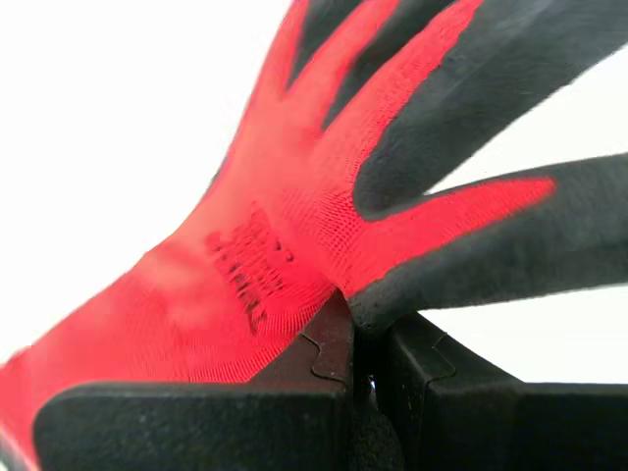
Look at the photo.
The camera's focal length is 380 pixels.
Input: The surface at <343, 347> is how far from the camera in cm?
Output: 6.8 cm
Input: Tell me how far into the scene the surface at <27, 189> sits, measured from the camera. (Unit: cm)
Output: 17.1 cm
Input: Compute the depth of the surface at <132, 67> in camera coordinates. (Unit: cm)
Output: 17.6 cm
